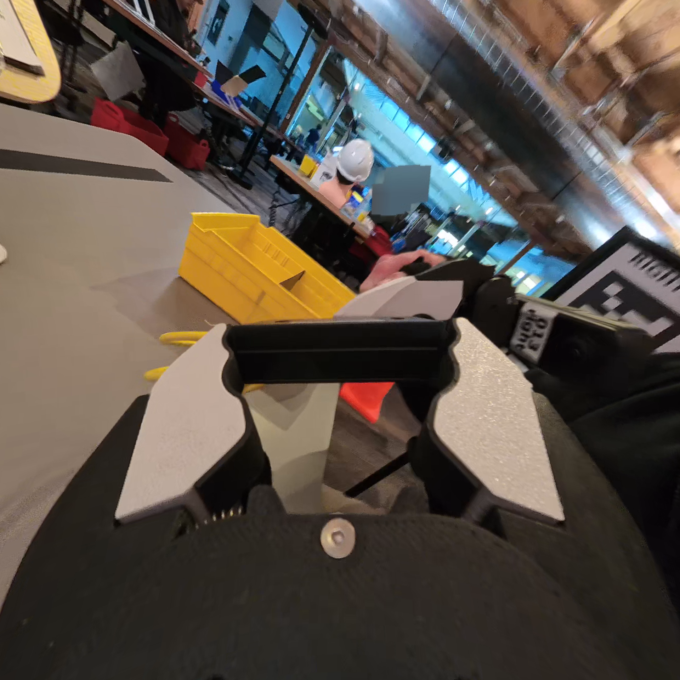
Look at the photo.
pixel [564, 114] behind pixel [445, 494] (depth) (cm): 292.7
depth reading for pixel [150, 126] (cm): 241.0
estimated depth of pixel [481, 329] (cm): 21.3
far object pixel [138, 362] vs pixel [209, 449]: pixel [138, 362]
